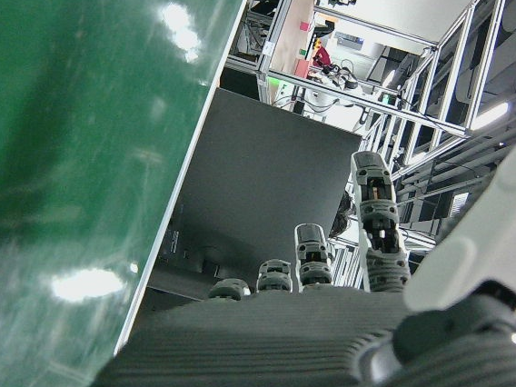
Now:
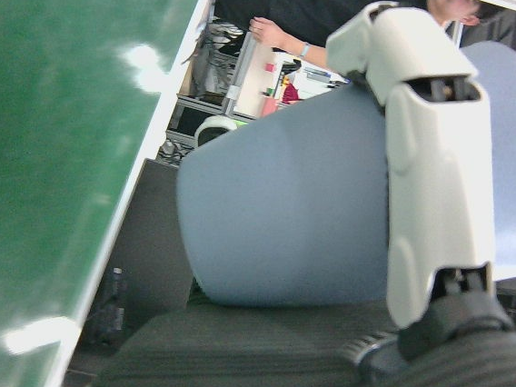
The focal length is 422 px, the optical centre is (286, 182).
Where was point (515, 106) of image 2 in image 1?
out of view
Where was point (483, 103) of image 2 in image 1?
out of view
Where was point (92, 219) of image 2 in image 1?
[203, 73]
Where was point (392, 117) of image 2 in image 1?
moved
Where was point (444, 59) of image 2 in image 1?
out of view
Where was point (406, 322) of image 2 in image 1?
on the gripper
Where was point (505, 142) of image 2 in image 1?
out of view
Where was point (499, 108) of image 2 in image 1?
out of view
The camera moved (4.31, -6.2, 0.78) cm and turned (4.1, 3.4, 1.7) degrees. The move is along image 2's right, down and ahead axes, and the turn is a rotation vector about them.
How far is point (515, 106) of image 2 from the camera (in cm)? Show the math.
In image 1: out of view, so can't triangulate
Depth by eye ~ 9.7 cm
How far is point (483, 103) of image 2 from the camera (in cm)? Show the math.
In image 1: out of view, so can't triangulate
Depth by eye ~ 8.3 cm
